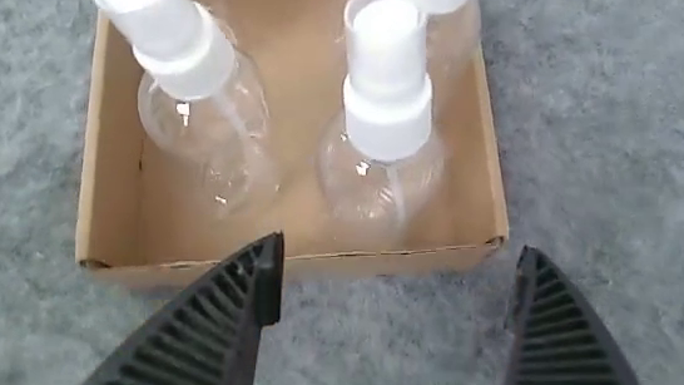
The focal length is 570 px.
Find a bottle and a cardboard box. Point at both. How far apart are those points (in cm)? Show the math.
Bottle: at (203, 112), depth ≈ 17.0 cm
Cardboard box: at (144, 235), depth ≈ 25.7 cm
Offset in the image plane ≈ 6.7 cm
Depth offset = 25.7 - 17.0 = 8.7 cm
Total distance = sqrt(offset in the image plane^2 + depth offset^2) = sqrt(6.7^2 + 8.7^2) = 11.0 cm
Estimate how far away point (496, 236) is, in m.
0.214
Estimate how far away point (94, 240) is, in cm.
21.0
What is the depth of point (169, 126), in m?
0.174
